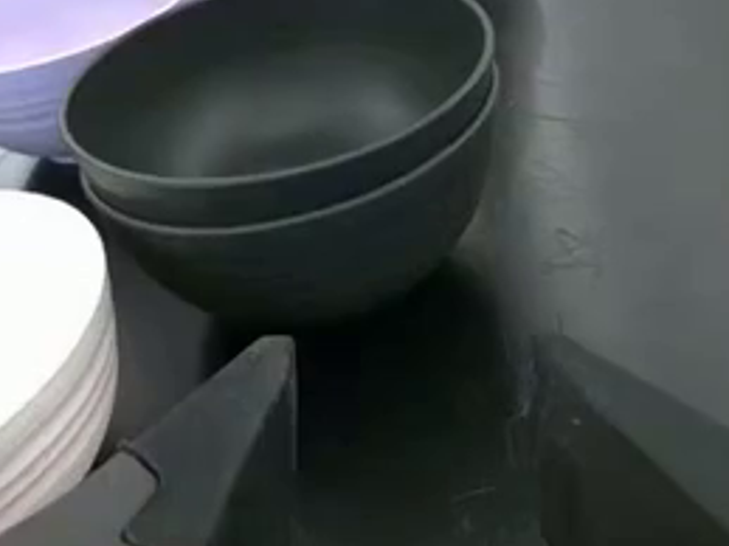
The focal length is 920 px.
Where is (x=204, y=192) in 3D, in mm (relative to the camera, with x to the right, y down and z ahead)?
(-47, -23, 261)

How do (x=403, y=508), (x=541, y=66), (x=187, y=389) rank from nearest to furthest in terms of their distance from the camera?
(x=403, y=508) → (x=187, y=389) → (x=541, y=66)

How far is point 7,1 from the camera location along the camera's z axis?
49.4 centimetres

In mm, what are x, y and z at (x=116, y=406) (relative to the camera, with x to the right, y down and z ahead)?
(-88, 47, 322)

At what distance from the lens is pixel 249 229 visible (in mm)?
267

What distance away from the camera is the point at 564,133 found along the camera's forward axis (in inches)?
15.74

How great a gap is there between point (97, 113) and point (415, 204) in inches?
5.14

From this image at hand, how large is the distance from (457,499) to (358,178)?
96mm

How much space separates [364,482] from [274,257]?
7.2 centimetres

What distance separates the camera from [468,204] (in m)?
0.301

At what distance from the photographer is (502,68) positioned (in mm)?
458

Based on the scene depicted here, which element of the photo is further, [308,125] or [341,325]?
[308,125]

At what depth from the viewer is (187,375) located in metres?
0.326

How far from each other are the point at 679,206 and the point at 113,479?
12.18 inches

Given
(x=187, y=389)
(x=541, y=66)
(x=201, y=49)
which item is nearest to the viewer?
(x=187, y=389)

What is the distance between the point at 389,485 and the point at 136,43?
19.4 centimetres

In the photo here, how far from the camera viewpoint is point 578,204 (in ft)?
1.176

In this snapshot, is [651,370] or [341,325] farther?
[341,325]

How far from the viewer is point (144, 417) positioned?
314 millimetres

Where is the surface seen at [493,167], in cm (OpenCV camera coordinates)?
(5.5, -4.6, 39.2)

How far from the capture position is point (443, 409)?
292 mm

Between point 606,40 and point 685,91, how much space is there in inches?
2.66

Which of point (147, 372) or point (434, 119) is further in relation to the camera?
point (147, 372)
